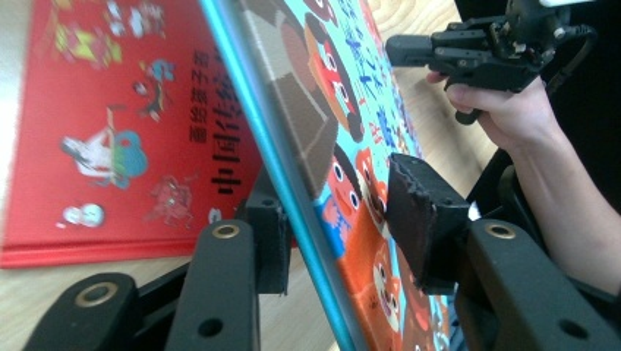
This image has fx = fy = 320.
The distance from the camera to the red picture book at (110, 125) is 0.148 m.
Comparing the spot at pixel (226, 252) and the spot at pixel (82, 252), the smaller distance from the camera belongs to the spot at pixel (226, 252).
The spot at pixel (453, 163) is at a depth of 0.380 m.
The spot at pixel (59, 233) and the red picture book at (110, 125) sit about 0.052 m from each other.
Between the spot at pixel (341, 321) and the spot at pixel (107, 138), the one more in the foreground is the spot at pixel (341, 321).
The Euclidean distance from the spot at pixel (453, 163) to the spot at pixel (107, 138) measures 0.353 m.
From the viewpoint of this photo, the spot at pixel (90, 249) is 0.137 m away.
